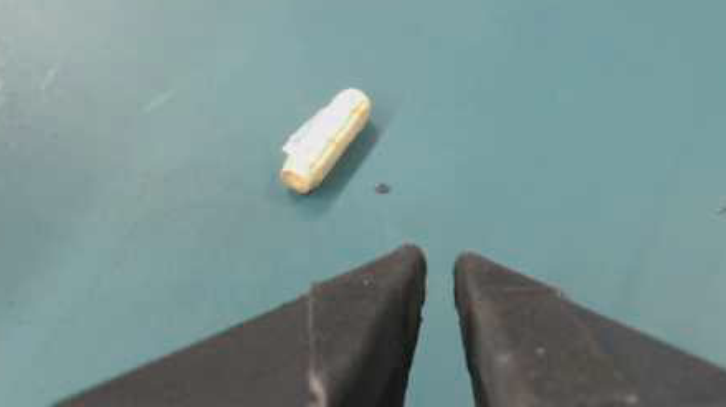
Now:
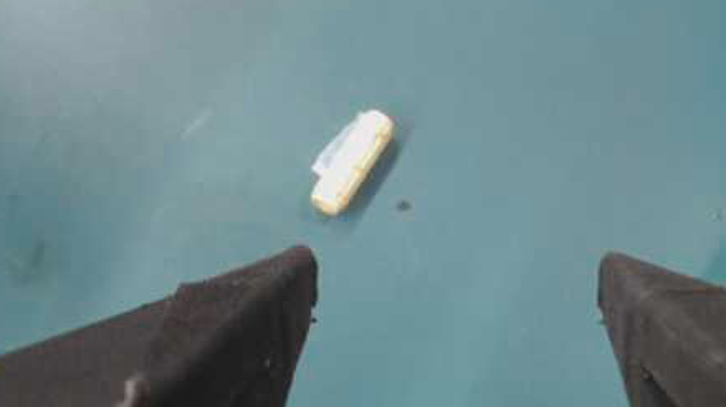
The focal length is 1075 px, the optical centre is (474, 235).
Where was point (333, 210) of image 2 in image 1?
[305, 185]
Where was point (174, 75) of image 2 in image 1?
[137, 57]
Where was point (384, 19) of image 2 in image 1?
[360, 14]
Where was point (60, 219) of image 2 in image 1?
[2, 190]
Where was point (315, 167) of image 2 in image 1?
[286, 148]
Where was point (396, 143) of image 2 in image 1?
[375, 126]
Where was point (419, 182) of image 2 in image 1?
[399, 165]
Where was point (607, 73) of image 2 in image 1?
[594, 70]
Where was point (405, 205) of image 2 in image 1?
[384, 189]
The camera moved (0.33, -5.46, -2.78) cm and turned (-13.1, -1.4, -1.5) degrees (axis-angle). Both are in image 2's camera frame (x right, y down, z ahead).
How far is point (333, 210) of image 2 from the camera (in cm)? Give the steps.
In image 1: (305, 185)
Lens distortion: small
Corrected for the turn = (305, 185) rotated by (13.1, 1.4, 1.5) degrees = (331, -72)
Disparity in y = -72 - 210 = -282 px
Pixels from centre = -72 - 235 = -307 px
Depth = (focal length * move down - pixels from centre * move ahead) / disparity = (1075 * (-5.46) - (-307) * (-2.78)) / (-282) = (-5869.5 - 853.46) / (-282) = -6722.96 / (-282) = 23.8 cm
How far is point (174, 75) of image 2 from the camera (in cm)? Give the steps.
In image 1: (137, 57)
Lens distortion: small
Corrected for the turn = (137, 57) rotated by (13.1, 1.4, 1.5) degrees = (152, -217)
Disparity in y = -217 - 75 = -292 px
Pixels from centre = -217 - 235 = -452 px
Depth = (focal length * move down - pixels from centre * move ahead) / disparity = (1075 * (-5.46) - (-452) * (-2.78)) / (-292) = (-5869.5 - 1256.56) / (-292) = -7126.06 / (-292) = 24.4 cm
